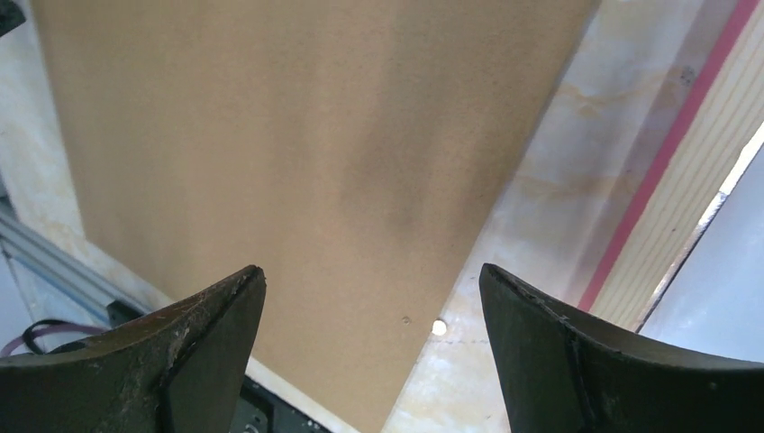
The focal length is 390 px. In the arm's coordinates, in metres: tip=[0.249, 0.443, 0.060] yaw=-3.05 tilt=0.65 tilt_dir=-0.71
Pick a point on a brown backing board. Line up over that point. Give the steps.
Brown backing board: at (295, 133)
Where the gripper would land: (412, 233)
Gap right in the picture ≈ -0.062 m
Gap up in the picture ≈ 0.041 m
Picture right, in the arm's axes = (cos(yaw), sin(yaw)) = (cos(-3.05), sin(-3.05)) = (-0.996, -0.091)
Picture up, in the arm's axes = (-sin(yaw), cos(yaw)) = (0.091, -0.996)
Move = gap right × picture right + gap up × picture up = -0.062 × (-0.996, -0.091) + 0.041 × (0.091, -0.996) = (0.065, -0.035) m
New position = tip + move = (0.249, 0.443) + (0.065, -0.035) = (0.314, 0.408) m
Length of the move = √(0.065² + (-0.035)²) = 0.074 m
Lined up to begin with (within 0.02 m)? 0.074 ≥ 0.02, so no
